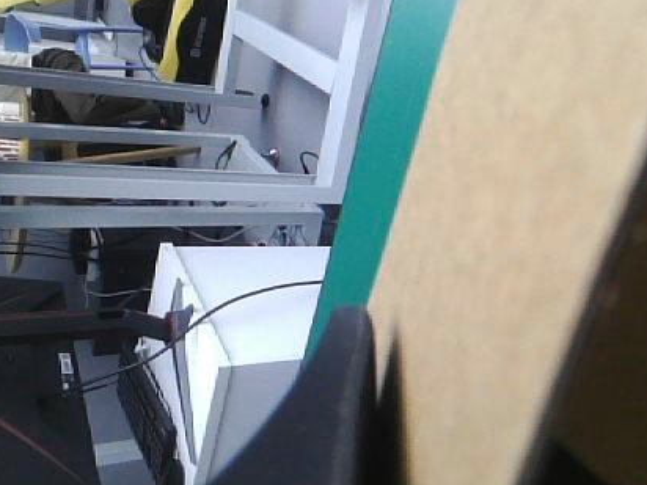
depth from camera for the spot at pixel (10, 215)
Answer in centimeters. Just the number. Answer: 181.8
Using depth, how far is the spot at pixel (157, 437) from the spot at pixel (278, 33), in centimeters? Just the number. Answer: 136.5
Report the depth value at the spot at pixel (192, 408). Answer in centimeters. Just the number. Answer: 153.7
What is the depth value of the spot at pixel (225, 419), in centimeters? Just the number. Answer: 147.2
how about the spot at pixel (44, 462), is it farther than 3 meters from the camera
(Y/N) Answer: N
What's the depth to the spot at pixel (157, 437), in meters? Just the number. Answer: 1.732
